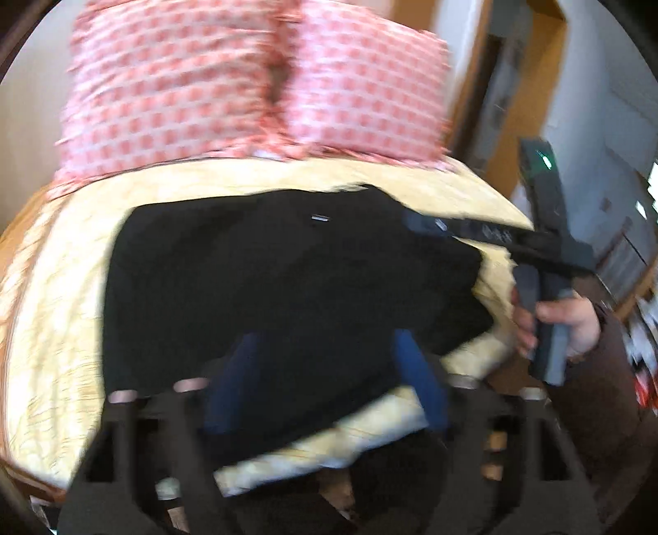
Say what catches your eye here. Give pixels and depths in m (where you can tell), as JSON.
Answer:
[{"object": "black pants", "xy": [288, 288], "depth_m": 0.203}, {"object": "yellow bed", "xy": [49, 321]}]

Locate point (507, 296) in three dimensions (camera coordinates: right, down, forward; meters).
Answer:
(0.227, 0.036, 0.262)

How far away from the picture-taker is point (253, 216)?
245 millimetres

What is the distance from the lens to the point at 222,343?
16.2 centimetres

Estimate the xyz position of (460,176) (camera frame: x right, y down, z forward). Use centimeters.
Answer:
(34.7, -24.1, 57.0)

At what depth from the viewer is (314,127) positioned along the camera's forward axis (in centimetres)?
44.9

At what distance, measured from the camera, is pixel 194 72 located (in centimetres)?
29.9

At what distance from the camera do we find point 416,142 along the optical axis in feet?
1.690

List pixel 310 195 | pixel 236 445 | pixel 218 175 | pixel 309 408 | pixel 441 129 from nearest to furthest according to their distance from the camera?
pixel 236 445
pixel 309 408
pixel 310 195
pixel 218 175
pixel 441 129

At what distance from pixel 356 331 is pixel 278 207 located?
152 millimetres

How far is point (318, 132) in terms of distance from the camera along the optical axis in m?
0.453

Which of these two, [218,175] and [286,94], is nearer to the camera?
[218,175]

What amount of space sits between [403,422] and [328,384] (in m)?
0.058

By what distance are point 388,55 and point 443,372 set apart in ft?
1.913

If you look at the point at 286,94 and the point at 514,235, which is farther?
the point at 286,94

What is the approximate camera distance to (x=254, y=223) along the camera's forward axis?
23.8 centimetres

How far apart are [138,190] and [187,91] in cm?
19.7

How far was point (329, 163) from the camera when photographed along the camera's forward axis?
17.37 inches
